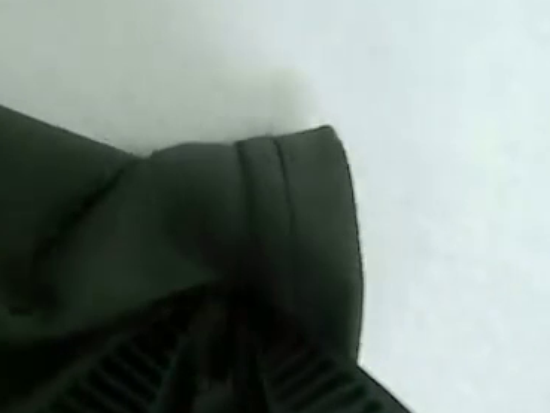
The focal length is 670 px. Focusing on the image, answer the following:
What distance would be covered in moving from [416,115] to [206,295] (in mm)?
53

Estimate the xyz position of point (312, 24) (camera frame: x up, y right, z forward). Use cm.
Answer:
(3.4, 0.7, 12.7)

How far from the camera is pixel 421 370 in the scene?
0.454 ft

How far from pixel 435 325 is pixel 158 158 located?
0.07 m

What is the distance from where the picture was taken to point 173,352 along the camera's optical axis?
0.11m

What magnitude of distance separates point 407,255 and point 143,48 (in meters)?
0.07

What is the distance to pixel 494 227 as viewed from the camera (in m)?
0.14

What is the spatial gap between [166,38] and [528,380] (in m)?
0.10

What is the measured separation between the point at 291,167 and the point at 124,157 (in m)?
0.03

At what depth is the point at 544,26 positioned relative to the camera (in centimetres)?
12.9

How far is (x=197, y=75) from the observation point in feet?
0.42

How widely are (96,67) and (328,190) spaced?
49 millimetres

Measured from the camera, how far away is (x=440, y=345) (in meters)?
0.14

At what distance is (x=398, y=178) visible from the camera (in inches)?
5.21

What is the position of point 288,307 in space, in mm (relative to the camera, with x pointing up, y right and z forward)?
(-19, 3, 127)

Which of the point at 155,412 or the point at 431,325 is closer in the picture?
the point at 155,412

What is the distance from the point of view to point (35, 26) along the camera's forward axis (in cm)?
12.5

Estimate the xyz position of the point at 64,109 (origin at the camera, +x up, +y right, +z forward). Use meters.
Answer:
(0.018, -0.040, 0.127)

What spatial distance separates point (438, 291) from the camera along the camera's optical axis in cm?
13.6

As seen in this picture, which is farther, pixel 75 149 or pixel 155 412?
pixel 75 149

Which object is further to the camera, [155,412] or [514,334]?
[514,334]
